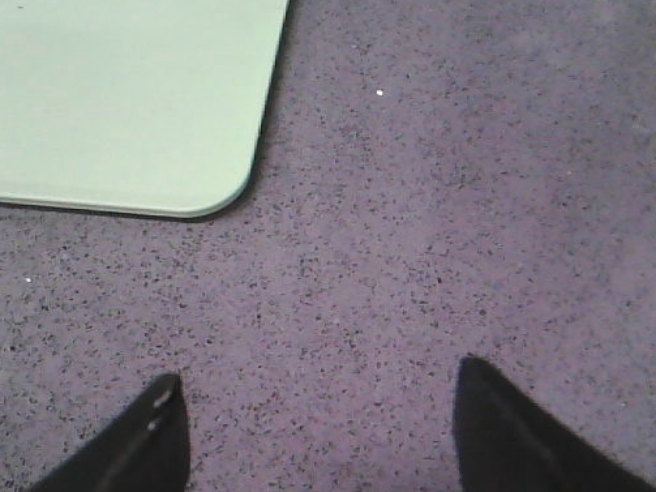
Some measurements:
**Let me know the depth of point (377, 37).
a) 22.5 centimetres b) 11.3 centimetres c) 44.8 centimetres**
c) 44.8 centimetres

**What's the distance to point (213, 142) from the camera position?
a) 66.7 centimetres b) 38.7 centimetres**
b) 38.7 centimetres

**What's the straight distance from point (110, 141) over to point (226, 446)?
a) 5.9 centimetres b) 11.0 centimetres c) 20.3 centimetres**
c) 20.3 centimetres

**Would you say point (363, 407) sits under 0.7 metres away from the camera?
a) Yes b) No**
a) Yes

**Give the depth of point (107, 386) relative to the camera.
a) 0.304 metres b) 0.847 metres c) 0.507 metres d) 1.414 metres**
a) 0.304 metres

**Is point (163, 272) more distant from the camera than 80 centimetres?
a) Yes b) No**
b) No

